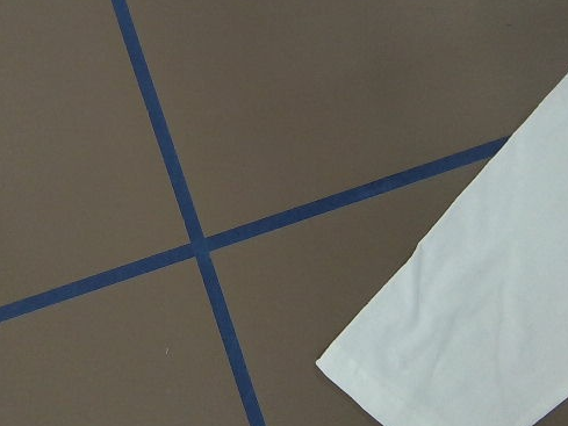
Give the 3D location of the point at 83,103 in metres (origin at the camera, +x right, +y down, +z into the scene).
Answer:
(-0.139, -0.075, 0.365)

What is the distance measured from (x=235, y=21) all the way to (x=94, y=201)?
6.23 inches

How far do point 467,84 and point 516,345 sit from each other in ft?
0.586

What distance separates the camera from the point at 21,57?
1.198 feet

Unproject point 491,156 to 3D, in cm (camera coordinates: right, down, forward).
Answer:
(14.2, -3.9, 37.5)

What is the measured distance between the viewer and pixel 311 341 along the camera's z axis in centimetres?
36.3

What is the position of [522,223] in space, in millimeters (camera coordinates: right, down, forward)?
(160, 7, 371)

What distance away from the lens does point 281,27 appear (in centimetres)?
37.4

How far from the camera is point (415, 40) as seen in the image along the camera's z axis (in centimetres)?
37.7

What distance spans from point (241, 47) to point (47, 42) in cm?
13.6

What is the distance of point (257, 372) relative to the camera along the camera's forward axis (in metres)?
0.360

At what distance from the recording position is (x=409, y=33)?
0.377m

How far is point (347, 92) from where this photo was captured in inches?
14.68

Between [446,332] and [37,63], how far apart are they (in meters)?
0.333

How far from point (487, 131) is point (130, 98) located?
0.808 ft

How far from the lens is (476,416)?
362 millimetres

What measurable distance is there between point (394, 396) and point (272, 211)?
0.145 meters

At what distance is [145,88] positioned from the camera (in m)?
0.367
